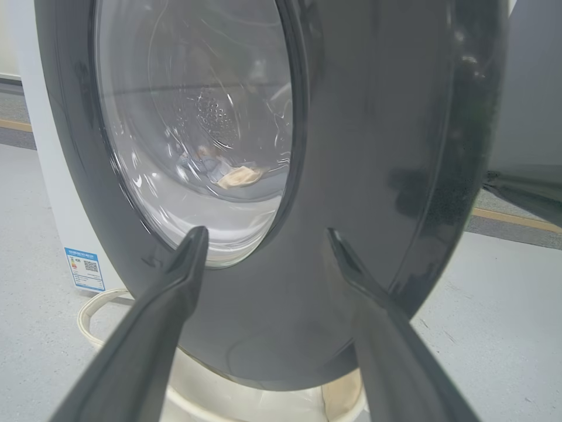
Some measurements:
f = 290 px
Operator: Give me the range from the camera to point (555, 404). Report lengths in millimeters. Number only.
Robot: 608
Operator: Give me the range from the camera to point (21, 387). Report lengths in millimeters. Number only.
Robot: 460
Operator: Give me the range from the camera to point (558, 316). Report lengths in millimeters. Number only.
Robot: 843
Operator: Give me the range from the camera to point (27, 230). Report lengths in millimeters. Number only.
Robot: 770
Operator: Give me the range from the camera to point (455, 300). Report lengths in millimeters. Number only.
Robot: 826
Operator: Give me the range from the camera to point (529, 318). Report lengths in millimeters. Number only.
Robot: 816
